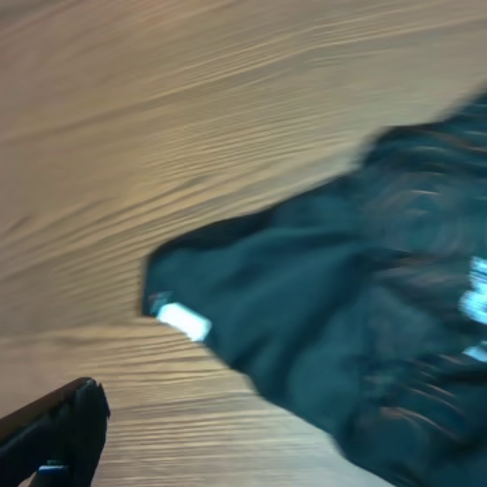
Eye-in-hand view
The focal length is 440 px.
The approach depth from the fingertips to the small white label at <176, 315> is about 0.243 meters.
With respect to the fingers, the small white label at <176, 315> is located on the left.
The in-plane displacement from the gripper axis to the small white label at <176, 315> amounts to 0.116 meters left and 0.143 meters down.
